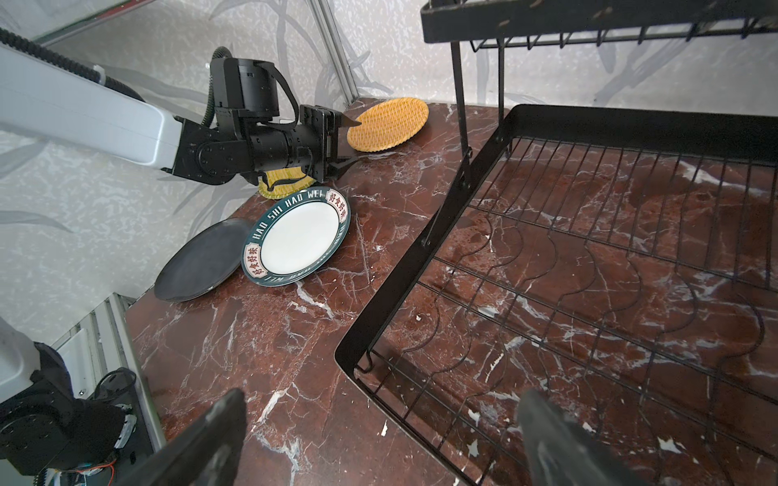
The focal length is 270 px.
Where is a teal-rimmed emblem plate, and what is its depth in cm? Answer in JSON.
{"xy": [296, 237], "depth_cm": 48.1}
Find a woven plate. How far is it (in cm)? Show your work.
Pixel: (395, 118)
Endpoints: (348, 141), (428, 107)
Span in the image = √((428 − 348)² + (141 − 107)²) = 87 px
Real span ≈ 18.0 cm
Depth = focal length × real span ÷ span in the image = 270 × 18.0 ÷ 87 = 55.9 cm
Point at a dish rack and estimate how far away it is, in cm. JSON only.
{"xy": [584, 279], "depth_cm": 29.5}
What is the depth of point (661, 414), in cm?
21.8
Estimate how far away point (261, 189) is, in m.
0.589
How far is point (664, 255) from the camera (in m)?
0.284
